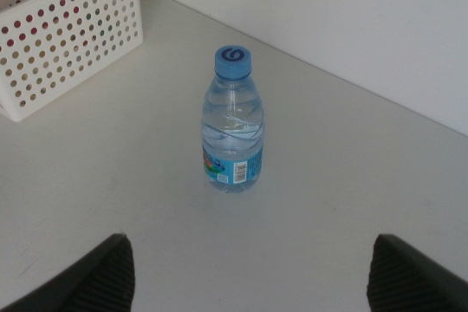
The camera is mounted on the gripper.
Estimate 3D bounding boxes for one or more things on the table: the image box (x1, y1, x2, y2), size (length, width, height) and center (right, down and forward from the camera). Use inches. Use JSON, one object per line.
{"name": "clear plastic water bottle", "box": [202, 46, 264, 192], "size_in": [2.1, 1.7, 6.4], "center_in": [-0.1, -0.8, 15.2]}

